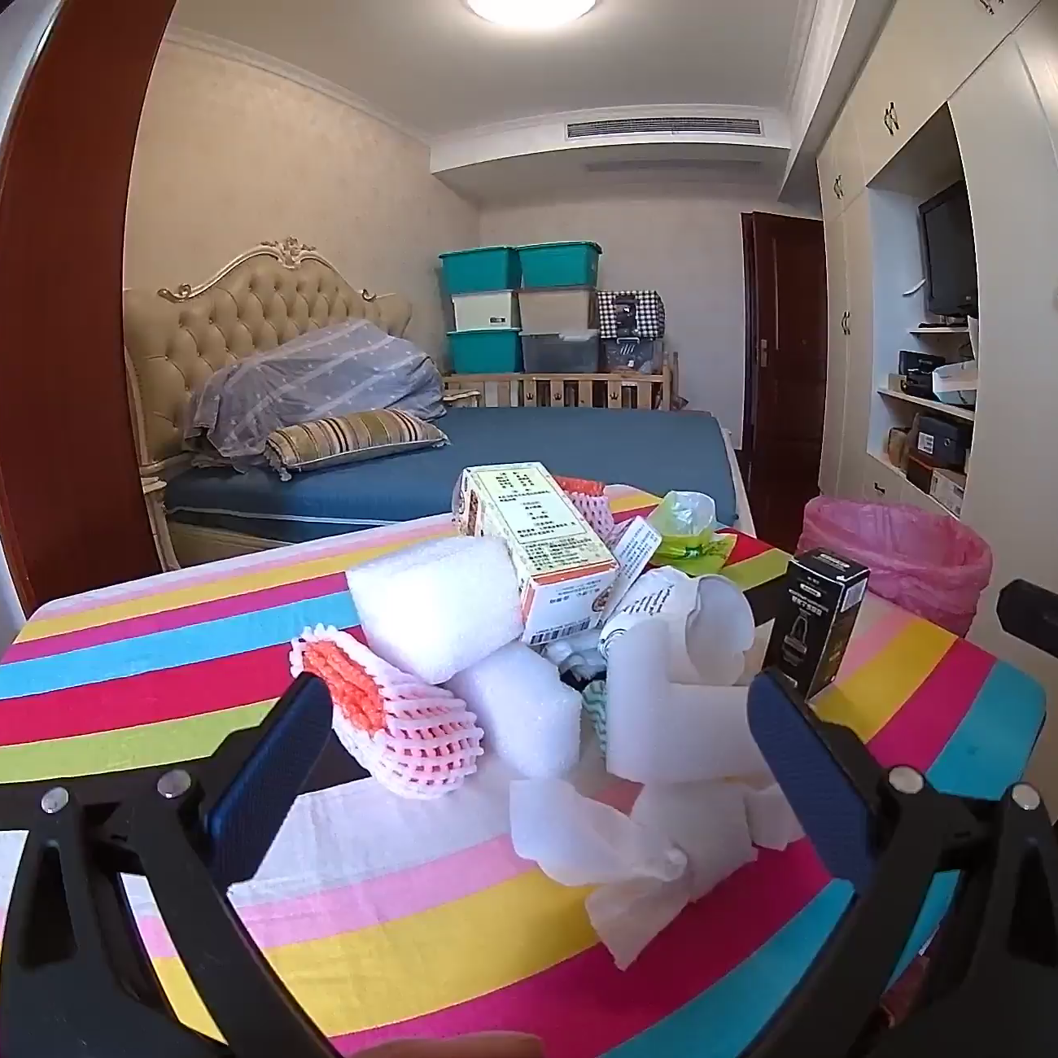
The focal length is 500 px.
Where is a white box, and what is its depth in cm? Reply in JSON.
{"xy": [567, 570], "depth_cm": 24.0}
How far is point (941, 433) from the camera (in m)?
1.216
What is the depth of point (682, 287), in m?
3.656
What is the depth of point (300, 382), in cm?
169.0
